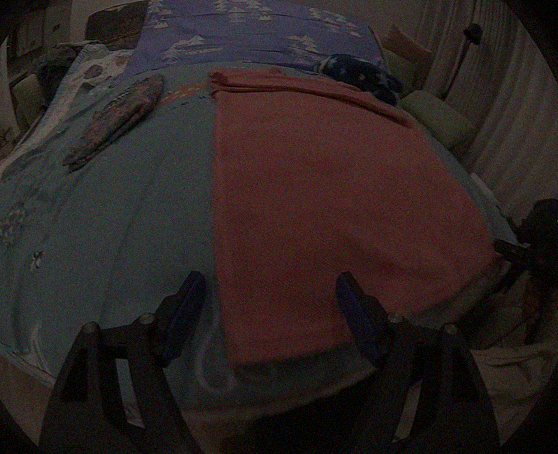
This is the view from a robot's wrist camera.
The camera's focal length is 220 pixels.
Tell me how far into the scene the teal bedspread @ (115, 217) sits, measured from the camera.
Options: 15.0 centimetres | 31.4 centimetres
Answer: 15.0 centimetres
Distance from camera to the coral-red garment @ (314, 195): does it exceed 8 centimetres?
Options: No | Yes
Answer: Yes
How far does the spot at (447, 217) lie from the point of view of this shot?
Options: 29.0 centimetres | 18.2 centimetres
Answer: 18.2 centimetres
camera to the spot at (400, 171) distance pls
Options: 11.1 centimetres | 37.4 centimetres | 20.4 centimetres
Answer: 20.4 centimetres
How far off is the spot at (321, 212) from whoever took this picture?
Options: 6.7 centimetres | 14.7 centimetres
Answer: 14.7 centimetres
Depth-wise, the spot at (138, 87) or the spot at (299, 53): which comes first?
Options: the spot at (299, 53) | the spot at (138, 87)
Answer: the spot at (138, 87)
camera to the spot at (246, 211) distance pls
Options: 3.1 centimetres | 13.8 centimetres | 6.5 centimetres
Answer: 13.8 centimetres
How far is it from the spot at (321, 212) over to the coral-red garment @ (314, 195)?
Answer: 1.6 centimetres
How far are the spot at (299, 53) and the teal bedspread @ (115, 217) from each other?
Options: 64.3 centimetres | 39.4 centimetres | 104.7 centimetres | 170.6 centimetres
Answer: 104.7 centimetres
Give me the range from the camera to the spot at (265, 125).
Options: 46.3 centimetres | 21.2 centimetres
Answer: 21.2 centimetres
